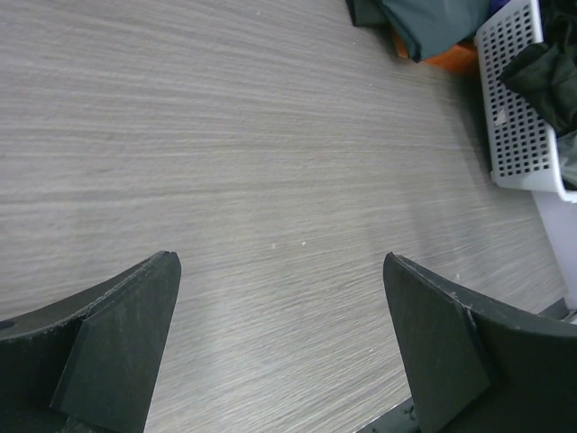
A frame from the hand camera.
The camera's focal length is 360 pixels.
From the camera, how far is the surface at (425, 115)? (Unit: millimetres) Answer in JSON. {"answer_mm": 536}
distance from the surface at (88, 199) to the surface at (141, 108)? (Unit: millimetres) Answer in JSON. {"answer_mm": 87}
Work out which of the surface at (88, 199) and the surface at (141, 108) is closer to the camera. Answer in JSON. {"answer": "surface at (88, 199)"}
